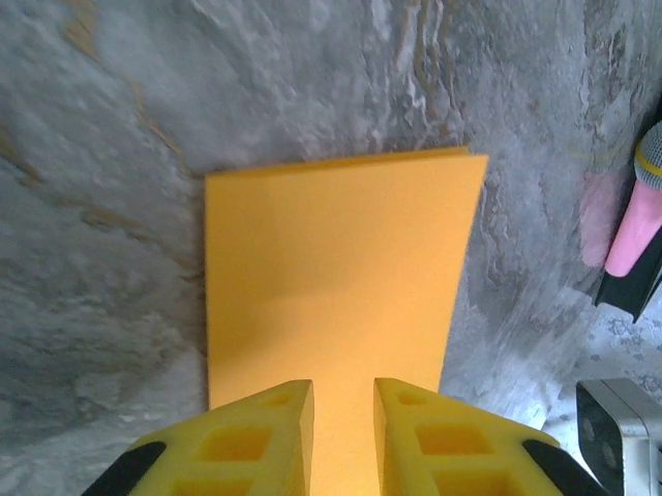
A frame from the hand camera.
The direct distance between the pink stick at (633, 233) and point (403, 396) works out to 37.3 cm.
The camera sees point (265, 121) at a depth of 8.1 cm.
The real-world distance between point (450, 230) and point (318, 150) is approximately 6.9 cm.
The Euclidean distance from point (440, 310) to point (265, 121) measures 11.0 cm.
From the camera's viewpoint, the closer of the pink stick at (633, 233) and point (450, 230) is point (450, 230).
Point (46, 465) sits 7.8 cm from the camera.
